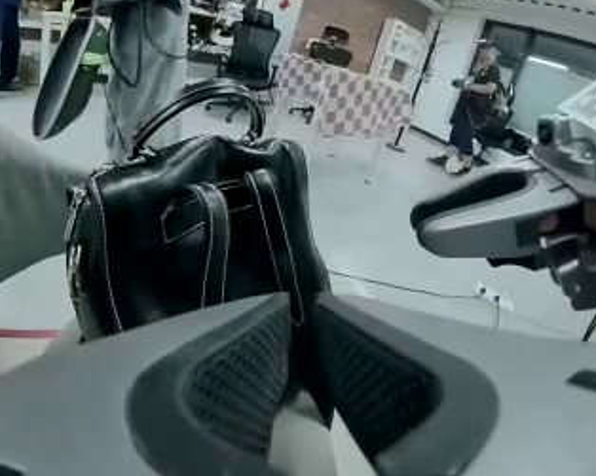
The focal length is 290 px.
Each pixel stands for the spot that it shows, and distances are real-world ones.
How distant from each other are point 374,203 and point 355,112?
66.0 centimetres

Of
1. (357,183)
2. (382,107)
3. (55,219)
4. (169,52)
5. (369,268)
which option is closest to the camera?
(55,219)

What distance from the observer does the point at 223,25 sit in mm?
2553

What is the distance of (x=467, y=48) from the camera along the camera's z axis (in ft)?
12.492

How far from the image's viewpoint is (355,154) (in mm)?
2842

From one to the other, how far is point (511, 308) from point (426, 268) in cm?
49.9

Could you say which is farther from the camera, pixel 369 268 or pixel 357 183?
pixel 357 183

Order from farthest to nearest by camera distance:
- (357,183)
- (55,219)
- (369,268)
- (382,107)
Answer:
(357,183) → (382,107) → (369,268) → (55,219)

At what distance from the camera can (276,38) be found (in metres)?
2.565

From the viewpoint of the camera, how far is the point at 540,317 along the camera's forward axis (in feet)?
4.246

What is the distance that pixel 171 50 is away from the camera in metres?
0.773

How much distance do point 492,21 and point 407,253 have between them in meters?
4.960

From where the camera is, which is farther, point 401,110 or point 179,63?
point 401,110

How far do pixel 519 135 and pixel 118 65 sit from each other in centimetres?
497.0

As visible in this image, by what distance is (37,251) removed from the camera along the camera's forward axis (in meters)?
0.300

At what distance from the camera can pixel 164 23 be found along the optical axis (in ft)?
2.276

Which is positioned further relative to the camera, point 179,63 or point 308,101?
point 308,101

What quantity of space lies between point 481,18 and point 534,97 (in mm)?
1684

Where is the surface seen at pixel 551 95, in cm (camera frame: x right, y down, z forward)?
(400.4, -193.0, 322.0)

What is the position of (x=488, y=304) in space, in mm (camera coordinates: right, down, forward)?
(943, 375, 1332)

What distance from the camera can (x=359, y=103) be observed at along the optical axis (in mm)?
1719

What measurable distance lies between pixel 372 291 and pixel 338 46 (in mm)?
2692

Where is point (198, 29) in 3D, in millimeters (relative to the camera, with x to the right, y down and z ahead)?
(-1193, -2376, 2628)
